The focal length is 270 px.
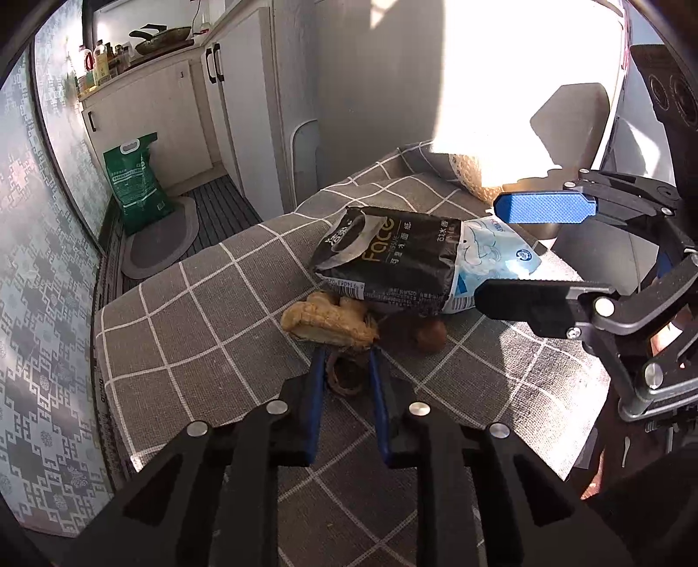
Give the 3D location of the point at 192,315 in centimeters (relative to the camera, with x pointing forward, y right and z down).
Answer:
(13.4, -8.8, 1.5)

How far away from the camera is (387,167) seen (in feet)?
0.764

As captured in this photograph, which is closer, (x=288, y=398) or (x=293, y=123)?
(x=288, y=398)

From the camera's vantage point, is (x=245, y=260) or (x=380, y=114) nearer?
(x=245, y=260)

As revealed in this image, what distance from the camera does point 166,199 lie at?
3.231 feet

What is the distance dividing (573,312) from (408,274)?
0.243 ft

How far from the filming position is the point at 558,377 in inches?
3.94

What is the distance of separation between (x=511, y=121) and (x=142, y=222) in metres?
1.313

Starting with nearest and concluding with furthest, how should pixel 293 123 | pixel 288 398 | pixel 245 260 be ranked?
pixel 288 398 → pixel 245 260 → pixel 293 123

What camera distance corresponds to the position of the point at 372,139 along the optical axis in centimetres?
30.7

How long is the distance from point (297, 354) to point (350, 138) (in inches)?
13.16

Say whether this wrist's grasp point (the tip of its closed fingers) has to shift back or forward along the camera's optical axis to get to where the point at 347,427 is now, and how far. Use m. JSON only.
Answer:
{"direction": "back", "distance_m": 0.024}

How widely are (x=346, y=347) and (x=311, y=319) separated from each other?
0.021m

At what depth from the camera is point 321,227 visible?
172 mm

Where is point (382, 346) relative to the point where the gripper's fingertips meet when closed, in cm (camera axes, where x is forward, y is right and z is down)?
(0.4, 1.9, -0.5)

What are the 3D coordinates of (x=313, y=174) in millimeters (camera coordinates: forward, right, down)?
(499, -66, -229)

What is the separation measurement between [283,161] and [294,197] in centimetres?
8.5

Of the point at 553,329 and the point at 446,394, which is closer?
the point at 553,329

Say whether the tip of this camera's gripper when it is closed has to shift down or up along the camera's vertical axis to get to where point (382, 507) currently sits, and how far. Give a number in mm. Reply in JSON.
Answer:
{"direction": "down", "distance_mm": 47}

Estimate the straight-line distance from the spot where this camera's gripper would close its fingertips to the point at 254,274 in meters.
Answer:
0.072

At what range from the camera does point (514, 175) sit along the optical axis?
17.8 centimetres

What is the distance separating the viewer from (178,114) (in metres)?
0.824

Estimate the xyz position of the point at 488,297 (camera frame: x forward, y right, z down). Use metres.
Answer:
(0.084, 0.049, 0.003)

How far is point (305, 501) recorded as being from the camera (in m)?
0.080

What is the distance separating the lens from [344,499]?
8.0 centimetres

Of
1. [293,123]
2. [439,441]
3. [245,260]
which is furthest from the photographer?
[293,123]

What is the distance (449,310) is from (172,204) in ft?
4.317
